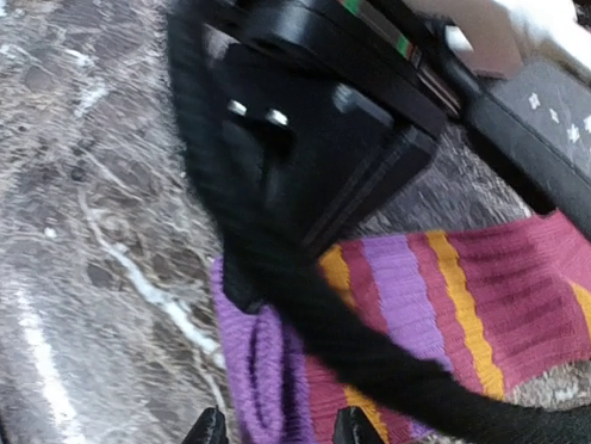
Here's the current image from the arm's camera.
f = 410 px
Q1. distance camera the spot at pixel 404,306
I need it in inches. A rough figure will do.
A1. I'd estimate 6 inches.

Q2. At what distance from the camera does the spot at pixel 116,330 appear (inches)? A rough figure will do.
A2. Roughly 5 inches from the viewpoint.

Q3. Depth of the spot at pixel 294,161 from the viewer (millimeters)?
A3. Approximately 106 millimeters.

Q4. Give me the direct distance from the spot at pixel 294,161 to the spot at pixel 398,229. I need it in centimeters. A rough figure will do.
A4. Best guess: 9 centimeters.

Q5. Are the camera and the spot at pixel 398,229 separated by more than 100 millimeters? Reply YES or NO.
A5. YES

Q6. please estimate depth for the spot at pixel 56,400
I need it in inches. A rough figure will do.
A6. Looks like 4 inches.

